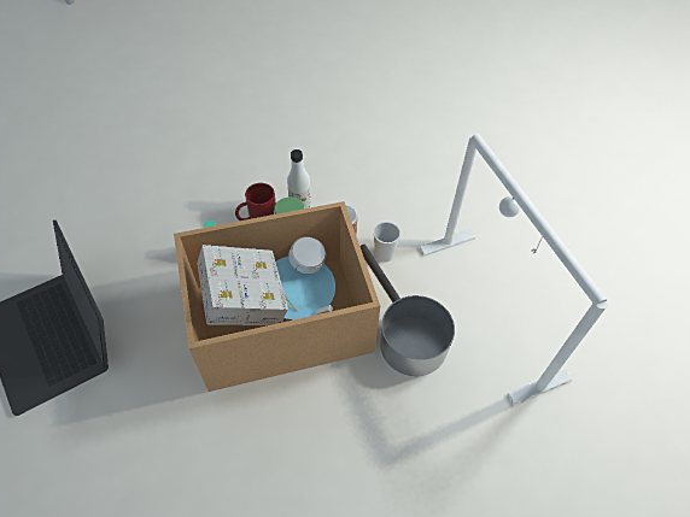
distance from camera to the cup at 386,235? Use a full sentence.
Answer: Looking through the camera, the cup at 386,235 is about 1.55 metres away.
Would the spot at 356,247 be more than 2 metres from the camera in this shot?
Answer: no
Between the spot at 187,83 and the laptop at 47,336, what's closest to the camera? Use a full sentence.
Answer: Depth-wise, of the spot at 187,83 and the laptop at 47,336, the nearer is the laptop at 47,336.
